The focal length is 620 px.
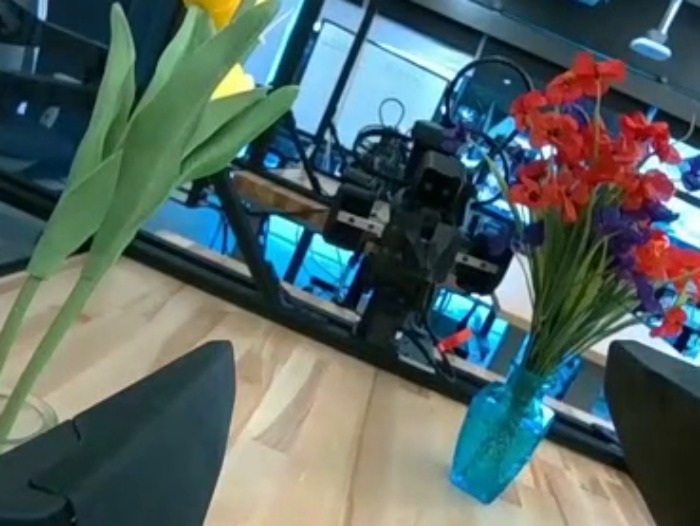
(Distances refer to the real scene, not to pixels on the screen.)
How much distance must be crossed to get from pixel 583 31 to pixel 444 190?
3871 millimetres

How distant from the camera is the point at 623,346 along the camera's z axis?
10.0 centimetres

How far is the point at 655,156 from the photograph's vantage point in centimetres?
44.8

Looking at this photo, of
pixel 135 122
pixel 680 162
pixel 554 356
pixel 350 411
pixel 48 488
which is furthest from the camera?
pixel 350 411

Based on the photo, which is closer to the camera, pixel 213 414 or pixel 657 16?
pixel 213 414

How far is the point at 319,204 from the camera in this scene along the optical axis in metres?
1.867

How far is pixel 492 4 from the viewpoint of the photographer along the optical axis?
157.99 inches

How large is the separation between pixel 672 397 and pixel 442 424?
623 mm

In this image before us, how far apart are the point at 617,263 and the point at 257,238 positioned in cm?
44.3

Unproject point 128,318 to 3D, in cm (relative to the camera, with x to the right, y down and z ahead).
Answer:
(-22.1, 5.5, 62.7)

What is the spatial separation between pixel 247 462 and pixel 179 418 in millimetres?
412

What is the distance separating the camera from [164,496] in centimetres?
7.9

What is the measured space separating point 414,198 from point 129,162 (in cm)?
43.7

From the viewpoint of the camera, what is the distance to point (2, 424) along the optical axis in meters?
0.206

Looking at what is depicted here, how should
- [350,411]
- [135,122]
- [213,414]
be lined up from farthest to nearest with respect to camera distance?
1. [350,411]
2. [135,122]
3. [213,414]

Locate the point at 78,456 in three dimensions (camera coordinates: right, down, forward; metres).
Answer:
(-0.029, 0.021, 0.067)

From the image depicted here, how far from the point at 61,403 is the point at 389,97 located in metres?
3.756

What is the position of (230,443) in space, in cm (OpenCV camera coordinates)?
(-9.3, 14.1, 48.7)

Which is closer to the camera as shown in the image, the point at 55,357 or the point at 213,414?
the point at 213,414

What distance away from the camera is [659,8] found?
12.505 feet

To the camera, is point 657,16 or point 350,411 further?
point 657,16

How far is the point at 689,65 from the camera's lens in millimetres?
3841

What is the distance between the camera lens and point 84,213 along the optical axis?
22.5 cm
